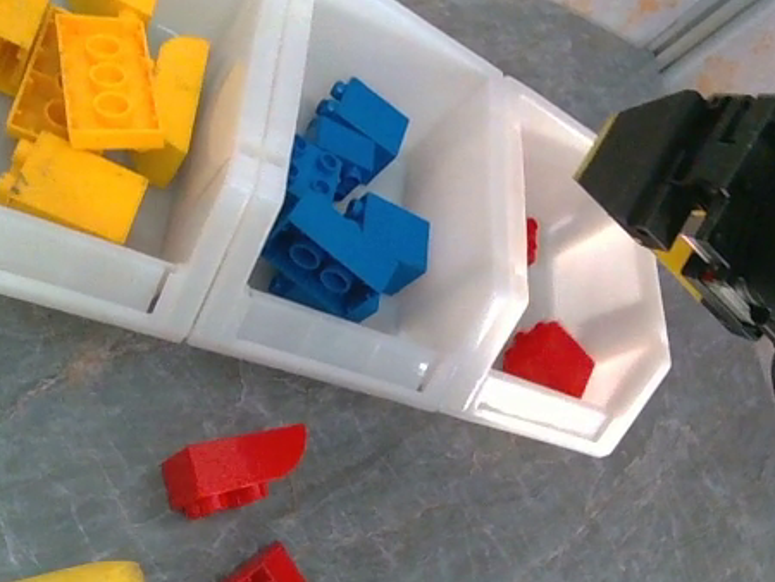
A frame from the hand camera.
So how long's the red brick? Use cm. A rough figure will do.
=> 5
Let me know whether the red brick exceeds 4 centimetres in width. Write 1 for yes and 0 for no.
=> 0
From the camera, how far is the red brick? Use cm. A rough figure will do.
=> 25
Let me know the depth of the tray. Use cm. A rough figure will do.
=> 36
